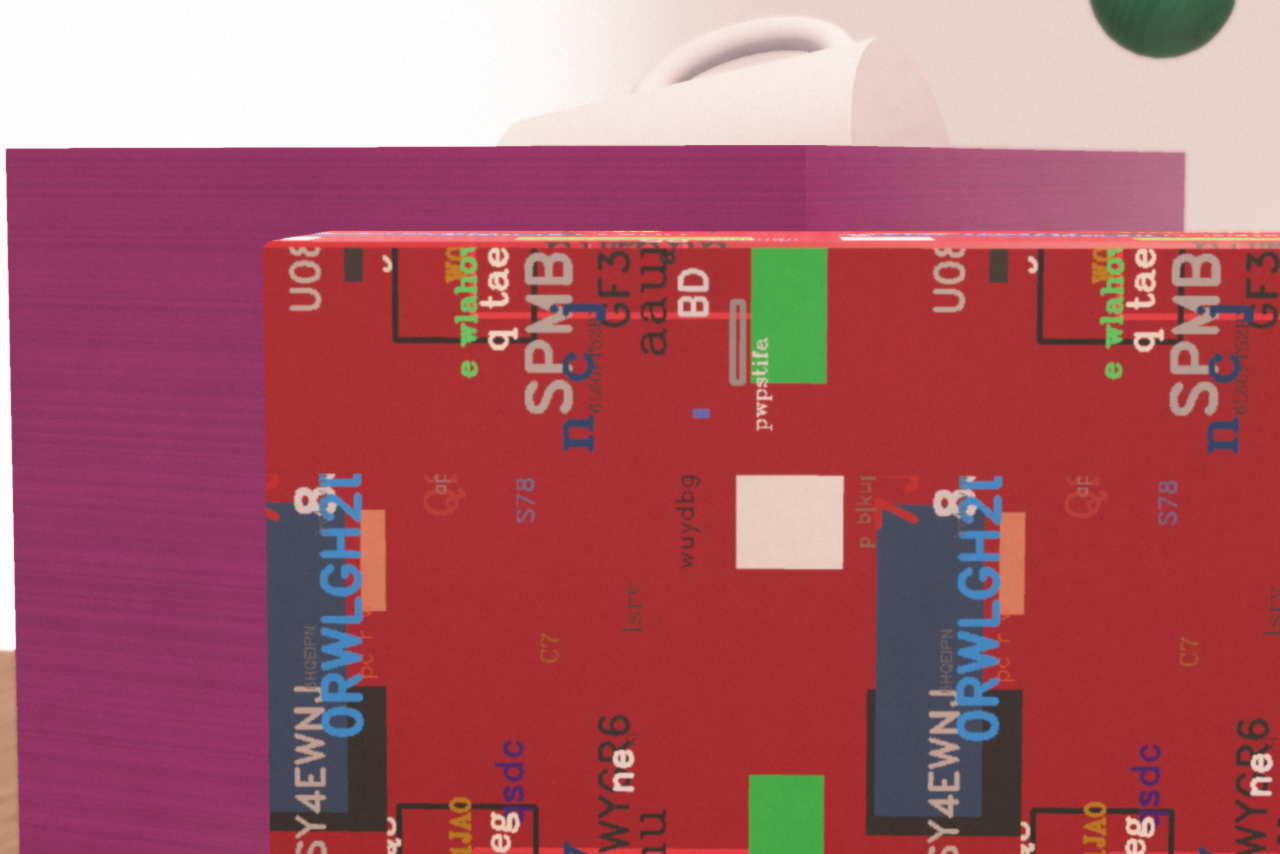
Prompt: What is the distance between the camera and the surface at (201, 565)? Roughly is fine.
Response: Around 0.63 m.

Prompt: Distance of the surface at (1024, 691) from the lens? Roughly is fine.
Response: Around 0.37 m.

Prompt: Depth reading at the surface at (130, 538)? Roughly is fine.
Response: Around 0.64 m.

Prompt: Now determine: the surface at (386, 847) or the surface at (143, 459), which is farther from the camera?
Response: The surface at (143, 459).

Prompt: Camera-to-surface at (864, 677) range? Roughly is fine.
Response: Around 0.37 m.

